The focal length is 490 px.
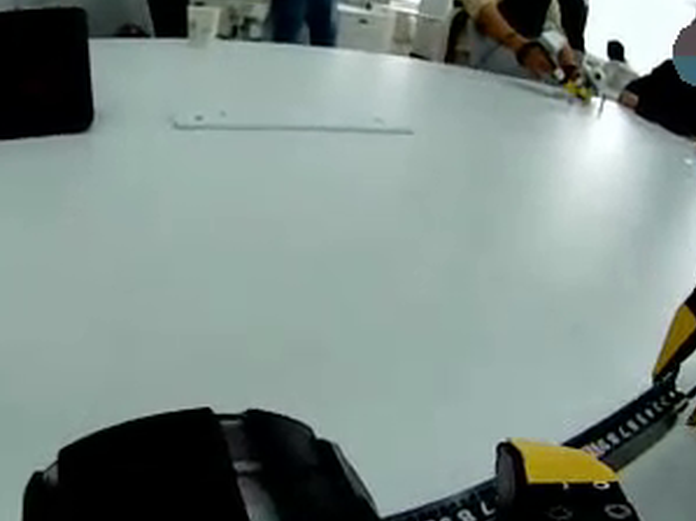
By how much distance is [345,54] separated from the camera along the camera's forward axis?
1.098 m

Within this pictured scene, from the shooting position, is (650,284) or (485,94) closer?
(650,284)

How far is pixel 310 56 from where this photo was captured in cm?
98.4

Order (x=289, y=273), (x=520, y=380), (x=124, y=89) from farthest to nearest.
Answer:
1. (x=124, y=89)
2. (x=289, y=273)
3. (x=520, y=380)

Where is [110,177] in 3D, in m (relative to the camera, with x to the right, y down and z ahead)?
(-0.187, -0.065, 0.354)

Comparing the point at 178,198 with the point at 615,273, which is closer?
the point at 178,198

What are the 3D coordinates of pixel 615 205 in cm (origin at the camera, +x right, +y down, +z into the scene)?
(34.7, -6.1, 56.0)

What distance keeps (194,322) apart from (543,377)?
19.8 centimetres

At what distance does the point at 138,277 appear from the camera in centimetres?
26.0

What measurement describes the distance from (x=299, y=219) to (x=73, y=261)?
6.45 inches

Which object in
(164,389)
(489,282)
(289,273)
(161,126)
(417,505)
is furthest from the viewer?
(161,126)

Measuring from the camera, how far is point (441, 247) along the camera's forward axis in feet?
1.208

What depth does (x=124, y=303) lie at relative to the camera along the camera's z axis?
0.239 metres

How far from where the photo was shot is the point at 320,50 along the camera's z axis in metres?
1.099

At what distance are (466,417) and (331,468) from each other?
0.147 m

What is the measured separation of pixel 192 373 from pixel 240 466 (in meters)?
0.137

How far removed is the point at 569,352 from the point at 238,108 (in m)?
0.464

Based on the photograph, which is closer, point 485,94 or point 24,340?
point 24,340

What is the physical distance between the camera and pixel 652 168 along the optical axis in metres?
0.823

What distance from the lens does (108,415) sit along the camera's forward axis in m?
0.179

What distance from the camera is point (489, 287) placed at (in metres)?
0.336

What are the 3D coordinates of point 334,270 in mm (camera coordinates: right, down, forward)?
(-9, 7, 311)

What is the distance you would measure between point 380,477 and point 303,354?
77mm
